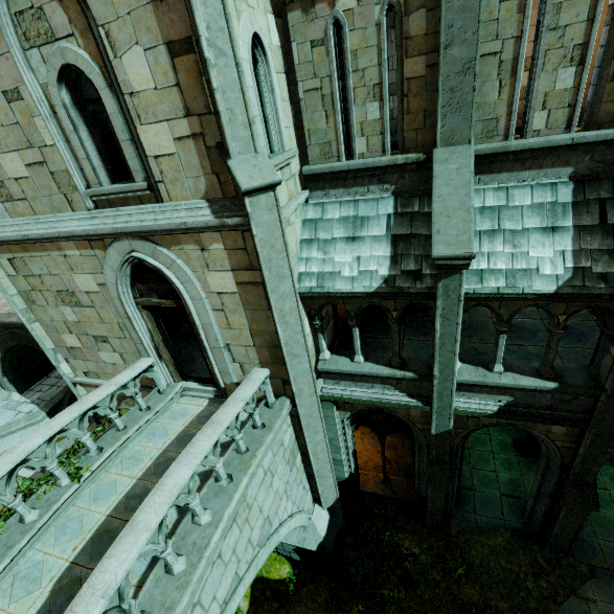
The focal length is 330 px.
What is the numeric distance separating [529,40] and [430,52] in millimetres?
3914

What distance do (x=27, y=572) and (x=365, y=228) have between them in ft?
27.6

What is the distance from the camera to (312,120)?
23.1ft

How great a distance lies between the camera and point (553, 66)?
553cm

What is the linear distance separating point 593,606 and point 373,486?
6.08 m

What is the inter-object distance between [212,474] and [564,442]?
26.6 ft

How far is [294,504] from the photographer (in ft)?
27.9

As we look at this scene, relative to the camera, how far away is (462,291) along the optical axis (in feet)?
21.0

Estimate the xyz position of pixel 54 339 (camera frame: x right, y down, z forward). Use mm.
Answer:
(-7114, 919, 9517)

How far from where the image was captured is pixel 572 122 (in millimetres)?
5799

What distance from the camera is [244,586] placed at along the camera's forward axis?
20.1ft

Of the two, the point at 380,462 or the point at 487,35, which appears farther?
the point at 380,462

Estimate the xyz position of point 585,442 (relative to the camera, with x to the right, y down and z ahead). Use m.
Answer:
(6.26, 3.06, 7.49)

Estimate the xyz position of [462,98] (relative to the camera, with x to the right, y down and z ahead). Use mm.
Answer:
(2773, -3697, 5910)

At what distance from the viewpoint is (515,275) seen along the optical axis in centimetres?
623

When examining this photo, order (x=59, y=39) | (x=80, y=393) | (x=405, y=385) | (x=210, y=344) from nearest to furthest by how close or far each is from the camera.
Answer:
1. (x=59, y=39)
2. (x=210, y=344)
3. (x=405, y=385)
4. (x=80, y=393)

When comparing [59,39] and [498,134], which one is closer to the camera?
[59,39]

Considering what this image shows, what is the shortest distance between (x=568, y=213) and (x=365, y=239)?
3.71 m

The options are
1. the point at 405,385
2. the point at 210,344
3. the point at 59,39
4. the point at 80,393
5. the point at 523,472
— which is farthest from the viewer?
the point at 523,472

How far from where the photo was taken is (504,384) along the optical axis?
7.40m

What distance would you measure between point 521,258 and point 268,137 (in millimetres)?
5399

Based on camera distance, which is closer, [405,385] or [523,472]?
[405,385]

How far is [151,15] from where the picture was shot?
465 centimetres
